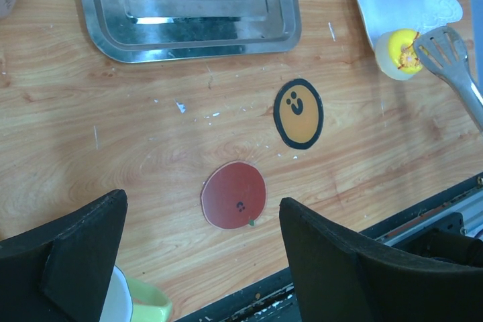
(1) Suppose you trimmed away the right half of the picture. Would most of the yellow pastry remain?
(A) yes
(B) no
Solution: B
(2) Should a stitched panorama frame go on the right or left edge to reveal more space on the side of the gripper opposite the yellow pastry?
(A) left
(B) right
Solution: A
